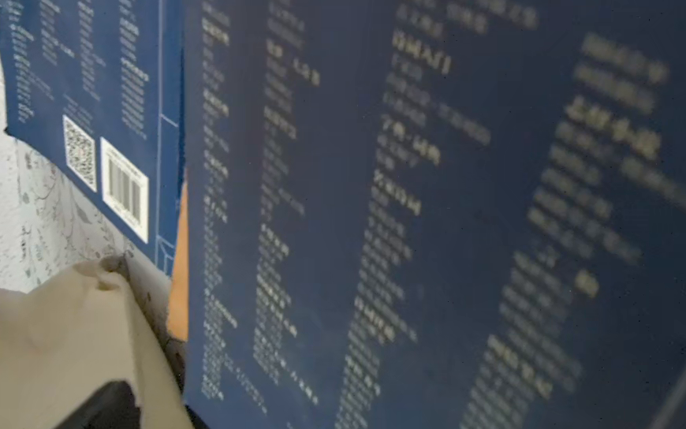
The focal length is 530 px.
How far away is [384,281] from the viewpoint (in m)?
0.107

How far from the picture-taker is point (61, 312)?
1.290ft

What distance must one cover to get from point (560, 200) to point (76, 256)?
1.684 feet

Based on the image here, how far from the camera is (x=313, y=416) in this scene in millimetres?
147

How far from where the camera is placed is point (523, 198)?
0.256ft

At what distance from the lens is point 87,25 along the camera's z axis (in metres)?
0.199

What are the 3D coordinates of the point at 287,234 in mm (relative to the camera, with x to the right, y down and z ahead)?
(-12, 3, 125)

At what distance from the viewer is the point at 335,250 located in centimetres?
11.5

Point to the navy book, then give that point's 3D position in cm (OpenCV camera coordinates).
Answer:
(540, 186), at (2.9, -0.4, 7.5)

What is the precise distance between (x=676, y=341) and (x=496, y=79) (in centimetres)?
4.0

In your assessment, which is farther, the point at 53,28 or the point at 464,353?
the point at 53,28

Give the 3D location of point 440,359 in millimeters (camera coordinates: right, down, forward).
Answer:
(19, 25, 104)

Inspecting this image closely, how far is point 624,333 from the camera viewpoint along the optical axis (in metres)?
0.075

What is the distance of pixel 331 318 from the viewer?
12.5cm

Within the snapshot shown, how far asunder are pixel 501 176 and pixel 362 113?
2.8cm

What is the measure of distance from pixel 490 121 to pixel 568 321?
30 millimetres

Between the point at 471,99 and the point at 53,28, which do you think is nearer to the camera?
the point at 471,99
